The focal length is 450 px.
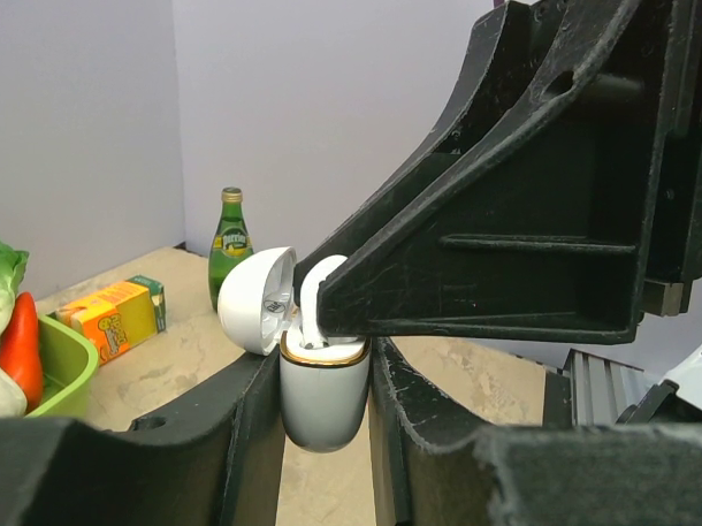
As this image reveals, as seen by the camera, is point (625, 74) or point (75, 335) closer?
point (625, 74)

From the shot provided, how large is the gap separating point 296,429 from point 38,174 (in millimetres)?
665

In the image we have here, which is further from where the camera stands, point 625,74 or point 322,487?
point 322,487

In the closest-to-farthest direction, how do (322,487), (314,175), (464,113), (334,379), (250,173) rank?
(334,379), (464,113), (322,487), (314,175), (250,173)

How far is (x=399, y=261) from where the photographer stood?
0.351 feet

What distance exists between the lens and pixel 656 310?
0.114 meters

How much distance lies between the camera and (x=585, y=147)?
11.0 centimetres

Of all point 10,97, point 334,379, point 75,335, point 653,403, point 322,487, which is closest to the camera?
point 334,379

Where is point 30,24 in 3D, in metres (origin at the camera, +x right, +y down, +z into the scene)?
(-0.394, -0.293, 0.552)

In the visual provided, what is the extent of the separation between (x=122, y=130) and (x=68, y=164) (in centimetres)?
10.4

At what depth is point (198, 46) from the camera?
74.6 centimetres

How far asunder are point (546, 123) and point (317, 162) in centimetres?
64.8

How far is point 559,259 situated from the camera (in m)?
0.114

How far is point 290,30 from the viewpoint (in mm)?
670

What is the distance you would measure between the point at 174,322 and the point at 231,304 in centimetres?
58.0

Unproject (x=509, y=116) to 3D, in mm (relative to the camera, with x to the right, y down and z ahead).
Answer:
(40, -37, 112)

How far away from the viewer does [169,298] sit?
0.690 meters

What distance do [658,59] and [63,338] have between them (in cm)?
53.5

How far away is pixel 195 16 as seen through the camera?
72.9 centimetres

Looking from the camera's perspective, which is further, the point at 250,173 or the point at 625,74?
the point at 250,173

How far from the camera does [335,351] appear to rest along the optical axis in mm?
105

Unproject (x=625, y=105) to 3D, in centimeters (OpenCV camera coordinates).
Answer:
(6.4, -3.7, 10.3)
